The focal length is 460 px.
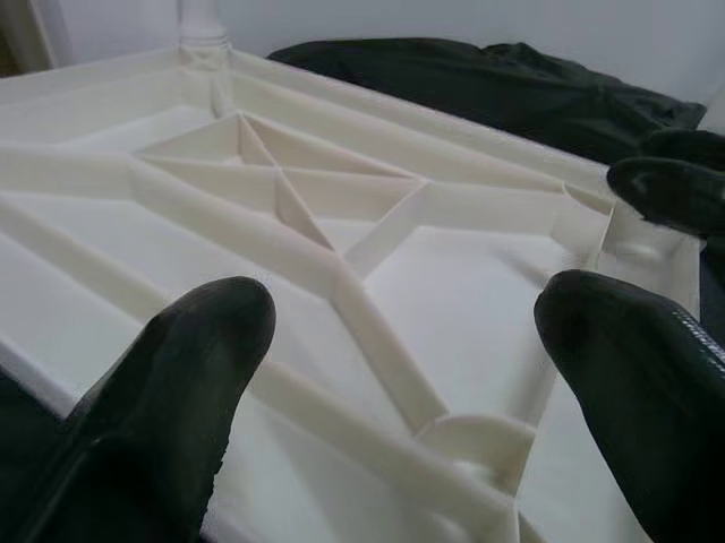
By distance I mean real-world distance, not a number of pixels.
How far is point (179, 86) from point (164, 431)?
405mm

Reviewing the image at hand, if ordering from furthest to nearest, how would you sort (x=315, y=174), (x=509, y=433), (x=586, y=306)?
(x=315, y=174)
(x=509, y=433)
(x=586, y=306)

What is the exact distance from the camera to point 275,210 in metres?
0.281

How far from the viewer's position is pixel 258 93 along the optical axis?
1.336ft

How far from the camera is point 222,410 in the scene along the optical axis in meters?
0.080

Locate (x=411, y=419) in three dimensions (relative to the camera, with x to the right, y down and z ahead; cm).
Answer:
(1.5, 5.2, 16.1)

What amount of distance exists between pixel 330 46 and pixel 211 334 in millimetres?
516

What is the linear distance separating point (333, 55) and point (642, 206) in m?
0.383

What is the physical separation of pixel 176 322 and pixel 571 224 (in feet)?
0.910

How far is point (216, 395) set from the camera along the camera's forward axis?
76mm

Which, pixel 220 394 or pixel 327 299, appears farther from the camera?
pixel 327 299

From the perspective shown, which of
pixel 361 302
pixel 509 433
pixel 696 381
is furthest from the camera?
pixel 361 302

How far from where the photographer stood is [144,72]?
38.0 centimetres

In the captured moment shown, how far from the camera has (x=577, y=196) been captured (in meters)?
0.304

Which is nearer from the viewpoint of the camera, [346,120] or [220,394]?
[220,394]

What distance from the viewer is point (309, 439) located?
15.1 centimetres

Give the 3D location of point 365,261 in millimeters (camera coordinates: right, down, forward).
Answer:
(-2, -4, 240)

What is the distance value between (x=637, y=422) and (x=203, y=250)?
215 mm

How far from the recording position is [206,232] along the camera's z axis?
0.815ft

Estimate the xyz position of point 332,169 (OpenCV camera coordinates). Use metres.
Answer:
(-0.025, -0.069, 0.321)

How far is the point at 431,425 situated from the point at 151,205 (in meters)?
0.206

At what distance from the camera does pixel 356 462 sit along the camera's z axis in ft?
0.479

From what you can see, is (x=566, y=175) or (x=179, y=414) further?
(x=566, y=175)
